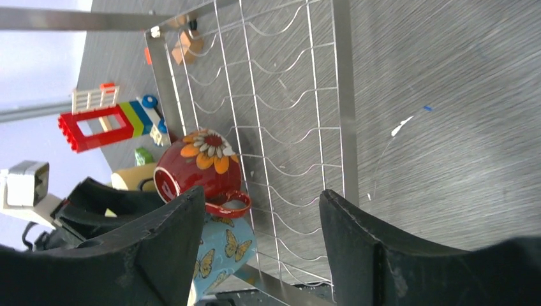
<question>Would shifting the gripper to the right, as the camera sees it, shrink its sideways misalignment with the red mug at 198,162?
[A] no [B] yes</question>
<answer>A</answer>
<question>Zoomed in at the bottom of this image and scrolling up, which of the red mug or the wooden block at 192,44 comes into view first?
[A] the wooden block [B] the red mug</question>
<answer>B</answer>
